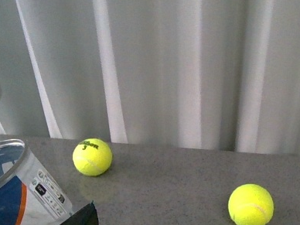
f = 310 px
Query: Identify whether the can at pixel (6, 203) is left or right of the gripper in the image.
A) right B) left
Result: B
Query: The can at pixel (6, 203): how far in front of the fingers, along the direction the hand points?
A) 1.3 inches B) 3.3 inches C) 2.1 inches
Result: B
